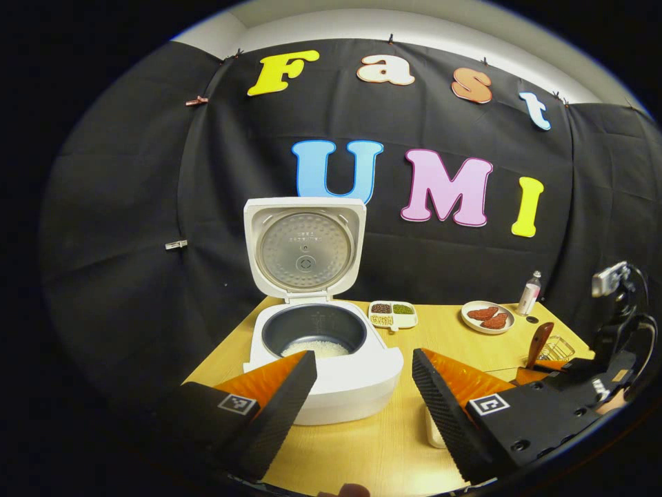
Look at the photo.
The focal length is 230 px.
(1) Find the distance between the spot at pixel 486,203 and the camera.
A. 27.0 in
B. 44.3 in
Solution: A. 27.0 in
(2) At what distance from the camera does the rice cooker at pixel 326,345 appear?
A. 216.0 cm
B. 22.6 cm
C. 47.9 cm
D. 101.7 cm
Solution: C. 47.9 cm
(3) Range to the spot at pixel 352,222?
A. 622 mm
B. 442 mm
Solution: B. 442 mm
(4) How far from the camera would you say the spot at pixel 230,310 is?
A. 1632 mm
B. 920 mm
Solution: B. 920 mm
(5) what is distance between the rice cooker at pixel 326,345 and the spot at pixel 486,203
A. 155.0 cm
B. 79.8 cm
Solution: B. 79.8 cm
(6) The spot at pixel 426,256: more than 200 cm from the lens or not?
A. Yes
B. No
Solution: B. No
